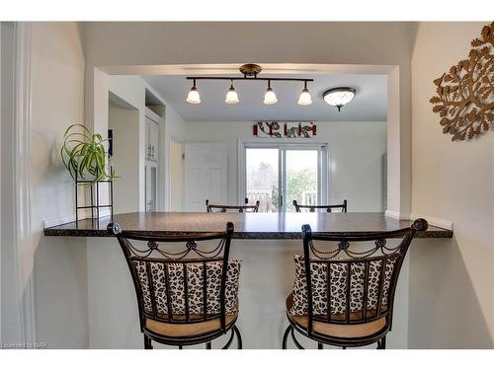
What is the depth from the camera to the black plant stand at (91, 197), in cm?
157.9
